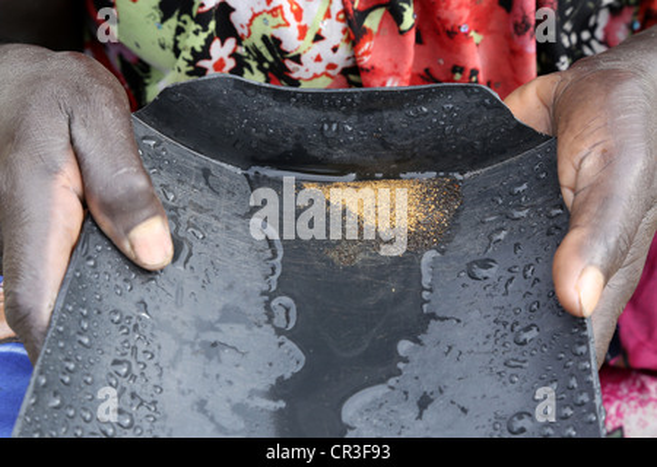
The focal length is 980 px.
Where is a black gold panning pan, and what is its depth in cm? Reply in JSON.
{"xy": [321, 286], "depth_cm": 39.1}
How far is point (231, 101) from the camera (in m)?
0.405
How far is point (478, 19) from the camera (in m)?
0.459
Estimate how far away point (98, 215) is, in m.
0.369
